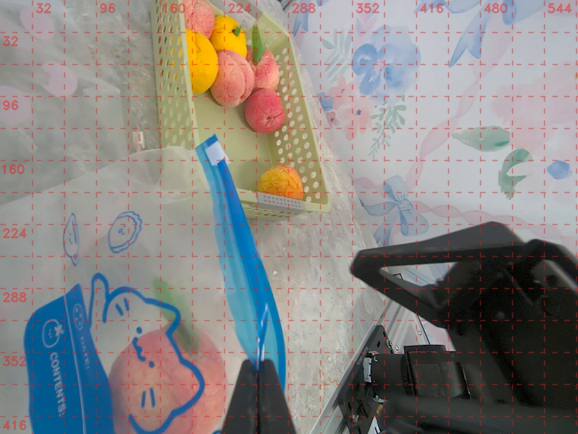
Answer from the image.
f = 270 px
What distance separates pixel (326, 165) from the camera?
around 59.4 centimetres
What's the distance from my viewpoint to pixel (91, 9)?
around 27.3 centimetres
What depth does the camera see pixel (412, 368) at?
around 41.8 centimetres
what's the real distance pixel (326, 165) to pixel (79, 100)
around 45.8 centimetres
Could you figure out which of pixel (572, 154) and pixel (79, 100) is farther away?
pixel (572, 154)
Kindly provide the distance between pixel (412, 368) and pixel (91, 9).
around 58.8 centimetres
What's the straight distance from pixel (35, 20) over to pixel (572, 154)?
around 77.7 centimetres
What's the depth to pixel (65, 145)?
around 21.7 centimetres
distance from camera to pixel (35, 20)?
around 22.3 centimetres
